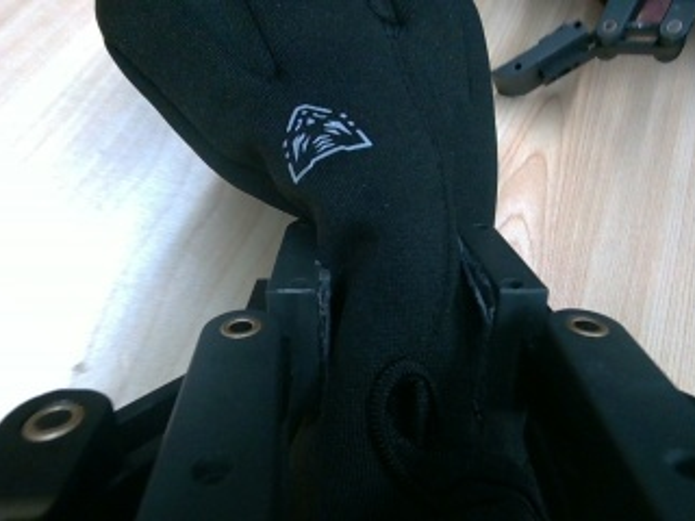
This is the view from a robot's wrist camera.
**Question:** which of the glove at pixel [383, 163] and the spot at [170, 159] does the camera see from farther away
a. the spot at [170, 159]
b. the glove at pixel [383, 163]
**Answer:** a

**Question:** which of the spot at [628, 72] and the small white logo at pixel [322, 137] does the camera see from farther away
a. the small white logo at pixel [322, 137]
b. the spot at [628, 72]
**Answer:** b

**Question:** which of the spot at [383, 346] and the spot at [641, 129] does the camera see from farther away
a. the spot at [641, 129]
b. the spot at [383, 346]
**Answer:** a

**Question:** which of the spot at [481, 64] and the spot at [140, 252] does the camera see from farther away
a. the spot at [140, 252]
b. the spot at [481, 64]
**Answer:** a

**Question:** What's the range from the camera to the spot at [48, 37]?
a. 38.1 centimeters
b. 18.4 centimeters
**Answer:** b

